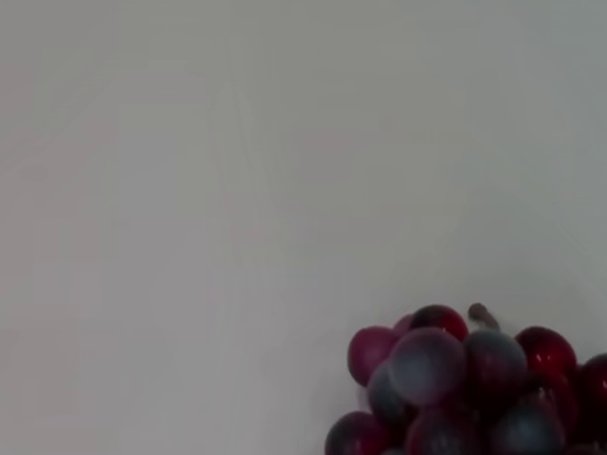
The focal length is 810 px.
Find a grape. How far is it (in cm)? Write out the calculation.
Location: (428, 359)
Edges: (390, 372), (465, 361)
Size in pixels = sqrt((465 - 390)^2 + (372 - 361)^2) = 76 px
Physical size ≈ 1.7 cm
Depth = focal length * physical size / size in pixels = 810 * 1.7 / 76 = 18.1 cm
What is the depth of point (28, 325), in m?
0.283
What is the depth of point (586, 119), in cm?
29.7
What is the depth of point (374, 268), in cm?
27.4
